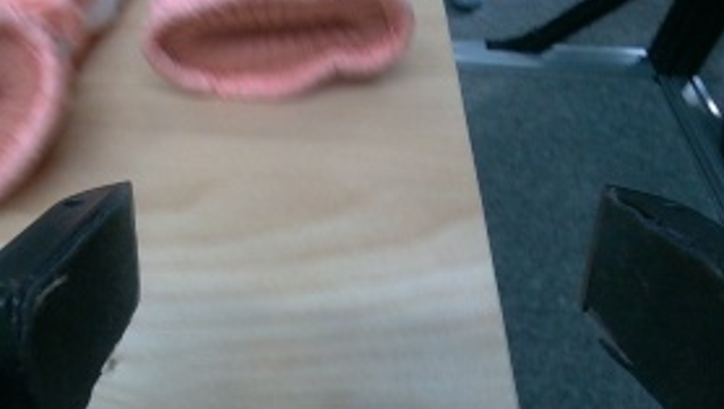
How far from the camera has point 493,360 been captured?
0.161m

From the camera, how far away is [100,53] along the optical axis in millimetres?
235

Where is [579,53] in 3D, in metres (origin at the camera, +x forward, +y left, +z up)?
(1.278, -0.470, 0.331)

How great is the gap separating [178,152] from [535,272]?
0.810m

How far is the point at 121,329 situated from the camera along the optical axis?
0.087 m

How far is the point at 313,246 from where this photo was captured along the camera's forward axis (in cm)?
18.0

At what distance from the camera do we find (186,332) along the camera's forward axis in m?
0.158

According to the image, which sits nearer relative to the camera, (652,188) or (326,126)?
(326,126)

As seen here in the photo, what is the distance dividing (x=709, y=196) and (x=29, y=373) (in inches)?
47.27

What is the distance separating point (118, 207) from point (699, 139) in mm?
1268

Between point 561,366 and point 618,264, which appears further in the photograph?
point 561,366

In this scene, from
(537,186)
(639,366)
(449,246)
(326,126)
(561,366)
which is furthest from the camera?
(537,186)

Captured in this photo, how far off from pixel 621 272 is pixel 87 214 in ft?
0.264

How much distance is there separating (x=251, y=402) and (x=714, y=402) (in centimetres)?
10.8

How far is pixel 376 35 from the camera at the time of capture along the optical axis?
0.215 m

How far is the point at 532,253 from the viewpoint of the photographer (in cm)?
94.9

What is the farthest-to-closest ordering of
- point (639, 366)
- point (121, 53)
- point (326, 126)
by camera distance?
point (121, 53)
point (326, 126)
point (639, 366)

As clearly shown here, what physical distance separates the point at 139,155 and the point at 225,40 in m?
0.053

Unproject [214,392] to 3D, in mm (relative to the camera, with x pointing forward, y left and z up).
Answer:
(148, 39, -50)

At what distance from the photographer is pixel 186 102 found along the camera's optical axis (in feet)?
0.717

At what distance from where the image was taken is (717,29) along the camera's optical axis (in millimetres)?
1180

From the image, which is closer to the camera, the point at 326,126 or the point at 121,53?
the point at 326,126

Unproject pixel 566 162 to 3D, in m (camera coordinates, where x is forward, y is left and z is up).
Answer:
(1.085, -0.373, 0.078)
